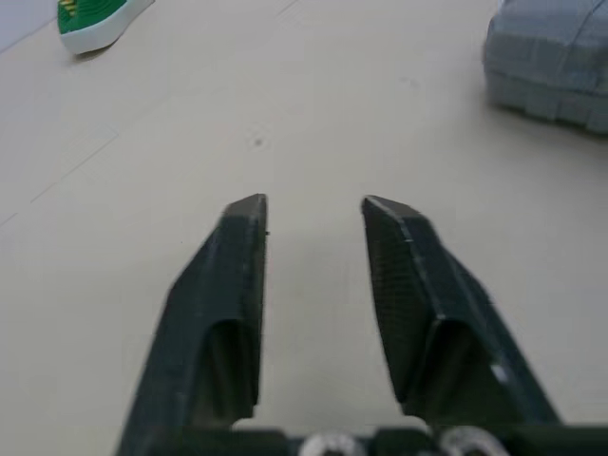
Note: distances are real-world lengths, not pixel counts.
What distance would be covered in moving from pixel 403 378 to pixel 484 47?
164mm

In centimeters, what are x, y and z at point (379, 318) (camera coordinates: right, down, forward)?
(1.7, 2.1, 8.4)

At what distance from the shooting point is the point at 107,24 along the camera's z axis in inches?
13.35

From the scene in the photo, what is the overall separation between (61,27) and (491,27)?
1.193 ft

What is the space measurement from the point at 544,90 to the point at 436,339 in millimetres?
153

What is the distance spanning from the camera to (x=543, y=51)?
0.151 meters

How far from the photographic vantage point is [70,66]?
38.5 centimetres

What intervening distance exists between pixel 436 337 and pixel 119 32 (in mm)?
406

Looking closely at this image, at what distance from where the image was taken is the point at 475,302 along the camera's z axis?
0.060 meters

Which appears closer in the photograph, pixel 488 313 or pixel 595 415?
pixel 488 313

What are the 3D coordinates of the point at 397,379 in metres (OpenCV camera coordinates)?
(0.018, 0.029, 0.071)

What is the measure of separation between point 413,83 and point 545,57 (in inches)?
2.80

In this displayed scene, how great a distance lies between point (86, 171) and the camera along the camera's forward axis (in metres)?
0.260

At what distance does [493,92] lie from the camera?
7.09 inches

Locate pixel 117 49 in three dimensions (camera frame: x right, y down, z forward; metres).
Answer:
(-0.193, -0.184, 0.383)

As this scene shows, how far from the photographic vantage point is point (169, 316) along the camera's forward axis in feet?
0.200

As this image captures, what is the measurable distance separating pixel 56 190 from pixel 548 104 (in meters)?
0.297

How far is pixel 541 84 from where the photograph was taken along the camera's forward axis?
0.524ft

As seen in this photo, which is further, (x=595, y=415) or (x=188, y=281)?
(x=595, y=415)

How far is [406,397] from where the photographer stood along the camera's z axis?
70 millimetres
